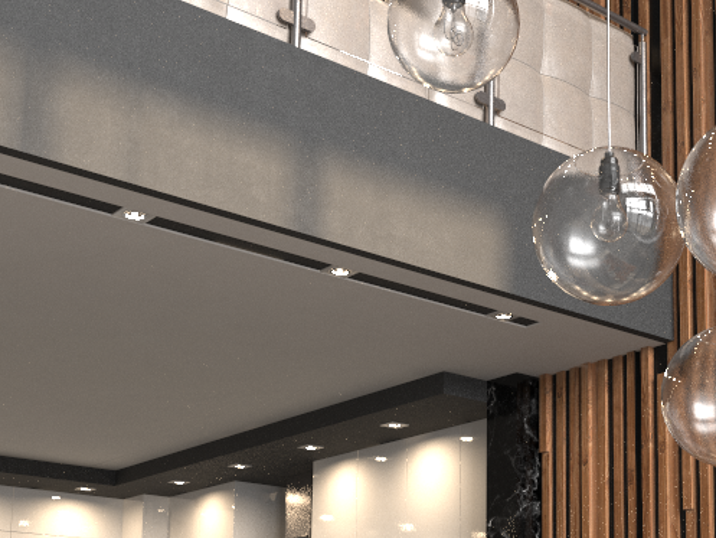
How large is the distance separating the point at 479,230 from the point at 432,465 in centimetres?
202

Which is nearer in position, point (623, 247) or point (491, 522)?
point (623, 247)

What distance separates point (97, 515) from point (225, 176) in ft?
16.6

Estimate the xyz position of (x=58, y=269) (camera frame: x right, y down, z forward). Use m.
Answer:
(-1.00, 0.01, 4.45)

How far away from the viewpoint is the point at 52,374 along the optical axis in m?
5.81

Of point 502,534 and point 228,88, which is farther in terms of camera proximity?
point 502,534

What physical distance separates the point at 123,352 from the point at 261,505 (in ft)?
8.69

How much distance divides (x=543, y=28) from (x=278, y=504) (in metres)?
3.88

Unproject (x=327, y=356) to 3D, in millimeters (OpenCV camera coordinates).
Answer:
(-128, 369, 5381)

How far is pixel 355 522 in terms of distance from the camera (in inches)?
261

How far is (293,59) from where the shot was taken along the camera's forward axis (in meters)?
4.19

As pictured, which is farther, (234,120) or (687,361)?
(234,120)

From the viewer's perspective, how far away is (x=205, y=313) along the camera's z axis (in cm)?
487

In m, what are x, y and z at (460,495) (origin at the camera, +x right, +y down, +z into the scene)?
(0.48, 1.07, 5.96)

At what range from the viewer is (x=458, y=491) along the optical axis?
5.97 metres

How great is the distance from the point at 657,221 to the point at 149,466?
6.22 metres

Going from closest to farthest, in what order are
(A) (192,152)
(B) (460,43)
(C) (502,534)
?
(B) (460,43) → (A) (192,152) → (C) (502,534)

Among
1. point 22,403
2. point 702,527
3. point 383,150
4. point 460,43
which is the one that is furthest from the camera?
point 22,403

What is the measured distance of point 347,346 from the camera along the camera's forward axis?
5.22 meters

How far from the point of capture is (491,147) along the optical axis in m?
4.62

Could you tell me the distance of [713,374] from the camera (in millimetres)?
1956

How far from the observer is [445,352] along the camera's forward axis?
525cm

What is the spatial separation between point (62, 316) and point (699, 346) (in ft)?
11.1
